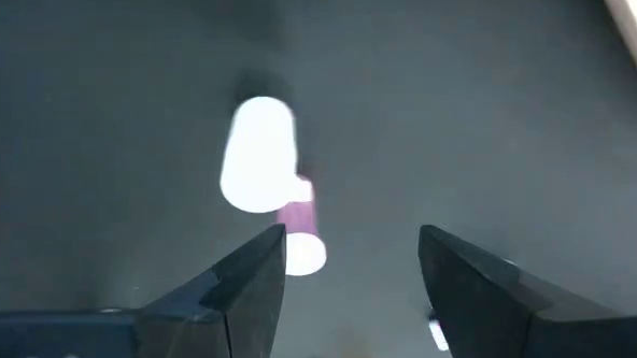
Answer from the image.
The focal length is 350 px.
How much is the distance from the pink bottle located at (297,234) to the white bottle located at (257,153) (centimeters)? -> About 4.7 centimeters.
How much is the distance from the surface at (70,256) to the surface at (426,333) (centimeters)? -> About 33.5 centimeters.
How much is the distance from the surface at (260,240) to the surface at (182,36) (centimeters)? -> About 13.1 centimeters.
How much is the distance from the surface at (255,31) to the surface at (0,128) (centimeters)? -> About 15.5 centimeters.
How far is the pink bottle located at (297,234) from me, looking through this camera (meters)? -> About 0.178 meters.
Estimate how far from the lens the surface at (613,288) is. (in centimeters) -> About 34.1 centimeters.
